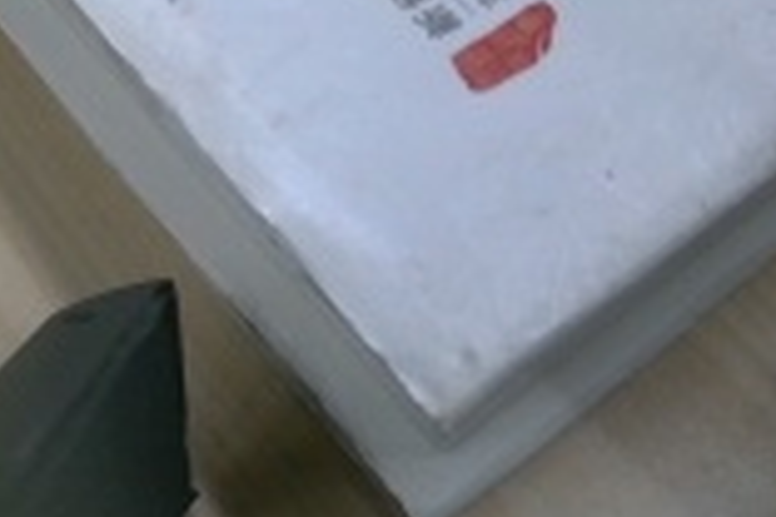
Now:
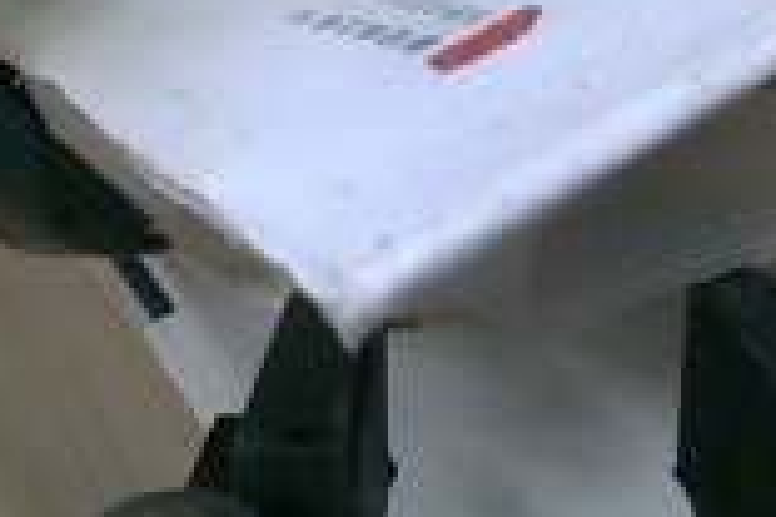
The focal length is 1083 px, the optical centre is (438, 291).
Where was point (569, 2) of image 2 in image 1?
moved
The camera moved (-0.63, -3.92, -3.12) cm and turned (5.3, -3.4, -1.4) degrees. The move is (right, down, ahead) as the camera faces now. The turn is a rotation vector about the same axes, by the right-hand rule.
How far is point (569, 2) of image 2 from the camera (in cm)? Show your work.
Same point in image 1: it moved, so can't triangulate
Estimated depth ~ 7.7 cm
